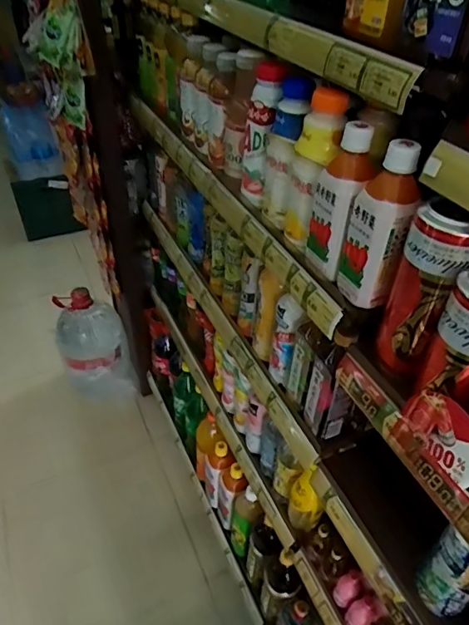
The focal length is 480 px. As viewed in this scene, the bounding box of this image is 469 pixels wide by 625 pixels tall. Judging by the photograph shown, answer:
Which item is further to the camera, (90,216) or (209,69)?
(90,216)

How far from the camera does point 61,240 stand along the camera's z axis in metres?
2.330

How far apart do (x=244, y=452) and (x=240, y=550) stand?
12.64 inches

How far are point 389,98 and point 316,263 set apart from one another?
20.9 centimetres

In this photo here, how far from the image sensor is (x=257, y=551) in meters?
1.077

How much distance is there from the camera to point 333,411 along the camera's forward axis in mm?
691

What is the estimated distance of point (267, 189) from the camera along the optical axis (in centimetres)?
67.4

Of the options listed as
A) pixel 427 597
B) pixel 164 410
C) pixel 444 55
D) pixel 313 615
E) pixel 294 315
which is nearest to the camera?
pixel 444 55

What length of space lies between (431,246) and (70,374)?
58.97 inches

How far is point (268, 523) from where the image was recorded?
1020 mm

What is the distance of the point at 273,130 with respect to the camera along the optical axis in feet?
2.002

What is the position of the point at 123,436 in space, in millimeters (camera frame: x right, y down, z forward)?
(-384, 430, 1667)

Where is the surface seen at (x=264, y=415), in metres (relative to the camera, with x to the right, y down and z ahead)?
(0.060, 0.206, 0.958)

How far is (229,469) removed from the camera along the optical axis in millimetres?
1185

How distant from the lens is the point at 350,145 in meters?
0.503

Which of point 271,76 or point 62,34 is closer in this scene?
point 271,76

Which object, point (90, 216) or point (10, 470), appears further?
point (10, 470)

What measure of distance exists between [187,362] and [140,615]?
74.7 cm

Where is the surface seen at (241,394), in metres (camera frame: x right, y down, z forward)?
(0.015, 0.178, 1.050)

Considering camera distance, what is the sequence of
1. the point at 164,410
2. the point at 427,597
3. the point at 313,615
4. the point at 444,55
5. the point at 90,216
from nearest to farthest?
the point at 444,55 → the point at 427,597 → the point at 313,615 → the point at 90,216 → the point at 164,410

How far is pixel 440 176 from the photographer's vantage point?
43.2 centimetres

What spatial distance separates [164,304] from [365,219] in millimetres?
1015

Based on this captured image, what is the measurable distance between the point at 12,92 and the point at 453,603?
70.34 inches
